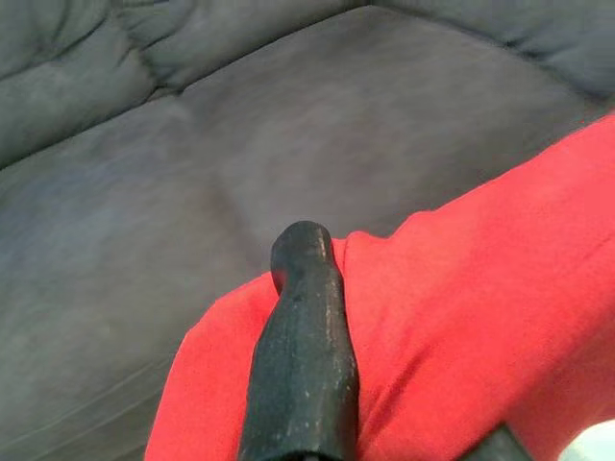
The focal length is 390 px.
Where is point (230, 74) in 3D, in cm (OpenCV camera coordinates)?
(-15.2, -28.8, 73.2)

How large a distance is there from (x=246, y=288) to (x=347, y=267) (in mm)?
36

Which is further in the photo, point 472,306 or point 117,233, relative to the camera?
point 117,233

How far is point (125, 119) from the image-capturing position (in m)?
0.711

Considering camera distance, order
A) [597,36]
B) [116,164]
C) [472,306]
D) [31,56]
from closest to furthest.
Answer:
[472,306] → [597,36] → [116,164] → [31,56]

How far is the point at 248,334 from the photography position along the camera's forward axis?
0.288ft

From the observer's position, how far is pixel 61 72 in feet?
2.267

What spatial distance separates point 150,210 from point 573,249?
0.517 meters

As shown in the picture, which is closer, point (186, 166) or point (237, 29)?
point (186, 166)

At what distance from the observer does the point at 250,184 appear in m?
0.526

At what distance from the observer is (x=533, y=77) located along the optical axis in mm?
544

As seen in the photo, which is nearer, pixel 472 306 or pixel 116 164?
pixel 472 306

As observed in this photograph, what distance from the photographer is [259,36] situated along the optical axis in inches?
30.47

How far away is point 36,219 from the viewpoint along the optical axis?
1.786 feet

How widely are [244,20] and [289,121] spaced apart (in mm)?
327

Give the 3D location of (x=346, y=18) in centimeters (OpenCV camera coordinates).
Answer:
(6.9, -41.8, 78.0)

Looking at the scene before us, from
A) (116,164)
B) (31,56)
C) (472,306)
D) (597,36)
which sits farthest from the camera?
(31,56)

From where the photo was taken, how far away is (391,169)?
496mm

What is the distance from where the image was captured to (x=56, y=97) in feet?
2.278

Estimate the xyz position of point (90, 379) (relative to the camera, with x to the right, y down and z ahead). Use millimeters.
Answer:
(-246, 169, 436)

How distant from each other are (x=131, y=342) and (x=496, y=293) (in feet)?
1.521

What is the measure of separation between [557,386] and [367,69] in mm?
606

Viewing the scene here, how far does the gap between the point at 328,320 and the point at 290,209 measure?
1.419 feet
